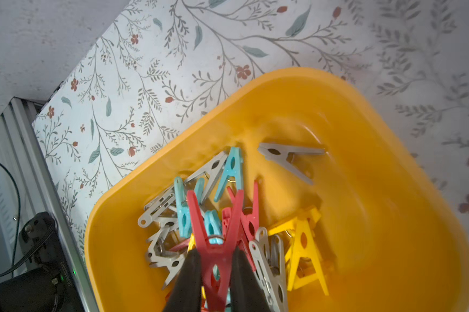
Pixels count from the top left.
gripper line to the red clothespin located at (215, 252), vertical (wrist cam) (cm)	1.1 up
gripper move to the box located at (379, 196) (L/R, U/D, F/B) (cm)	12.7 to the right, 0.1 up, 5.2 forward
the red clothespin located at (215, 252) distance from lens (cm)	8.8
